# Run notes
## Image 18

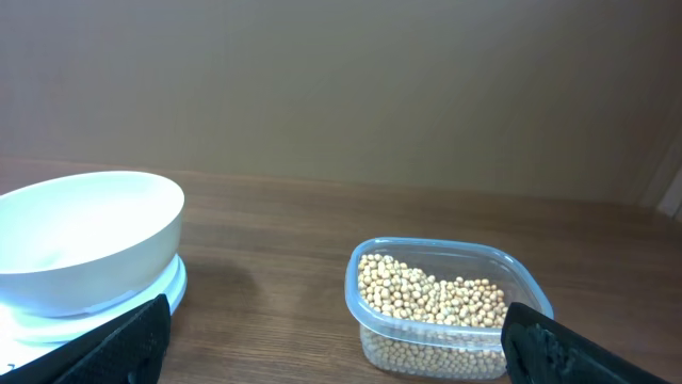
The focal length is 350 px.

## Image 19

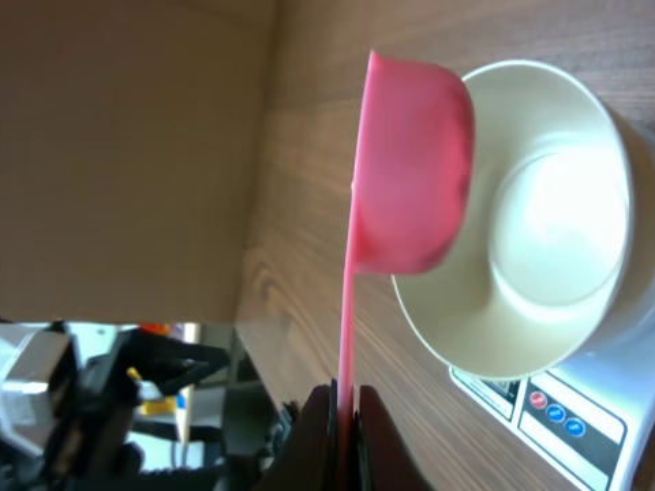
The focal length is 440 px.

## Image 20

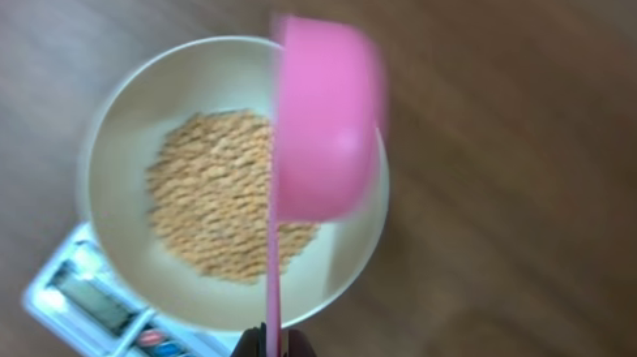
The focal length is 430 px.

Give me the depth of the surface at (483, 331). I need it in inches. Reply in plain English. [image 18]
The surface at (483, 331) has a depth from the camera of 9.5 inches.
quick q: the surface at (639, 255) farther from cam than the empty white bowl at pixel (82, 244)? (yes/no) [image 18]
Yes
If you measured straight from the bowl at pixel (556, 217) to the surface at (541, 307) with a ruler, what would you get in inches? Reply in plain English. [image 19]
distance from the bowl at pixel (556, 217) to the surface at (541, 307) is roughly 2.2 inches
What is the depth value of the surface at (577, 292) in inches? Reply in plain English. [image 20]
The range from the camera to the surface at (577, 292) is 14.6 inches.
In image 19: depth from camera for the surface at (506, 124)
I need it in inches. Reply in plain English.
The estimated depth of the surface at (506, 124) from the camera is 10.5 inches.
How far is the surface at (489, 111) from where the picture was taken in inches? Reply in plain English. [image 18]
The z-distance from the camera to the surface at (489, 111) is 22.3 inches.
